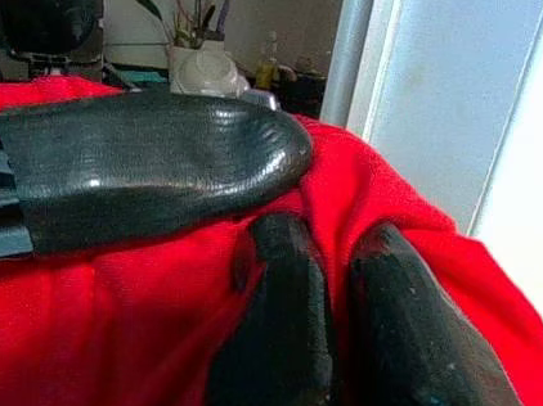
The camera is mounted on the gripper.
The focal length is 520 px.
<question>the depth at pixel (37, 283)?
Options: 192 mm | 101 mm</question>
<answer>101 mm</answer>
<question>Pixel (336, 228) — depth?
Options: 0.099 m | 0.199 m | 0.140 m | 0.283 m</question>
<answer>0.099 m</answer>
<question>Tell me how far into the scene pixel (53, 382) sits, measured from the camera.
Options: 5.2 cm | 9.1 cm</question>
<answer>9.1 cm</answer>
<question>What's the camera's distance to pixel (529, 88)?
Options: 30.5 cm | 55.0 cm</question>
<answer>30.5 cm</answer>
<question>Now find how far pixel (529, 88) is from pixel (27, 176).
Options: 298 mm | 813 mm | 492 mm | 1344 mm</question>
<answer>298 mm</answer>
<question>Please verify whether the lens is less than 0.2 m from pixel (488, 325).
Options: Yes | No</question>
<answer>Yes</answer>
